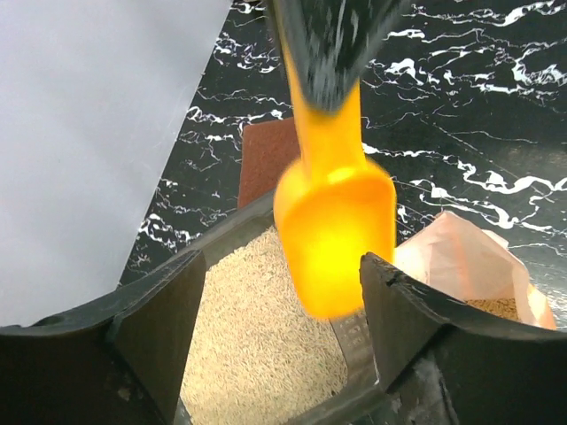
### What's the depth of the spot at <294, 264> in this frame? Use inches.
around 6.9 in

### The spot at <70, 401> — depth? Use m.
around 0.063 m

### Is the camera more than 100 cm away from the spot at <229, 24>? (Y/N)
N

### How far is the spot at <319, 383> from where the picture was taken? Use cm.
around 40.5 cm

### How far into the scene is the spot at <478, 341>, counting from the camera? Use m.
around 0.060 m

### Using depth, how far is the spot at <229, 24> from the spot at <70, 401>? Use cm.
around 70.0 cm

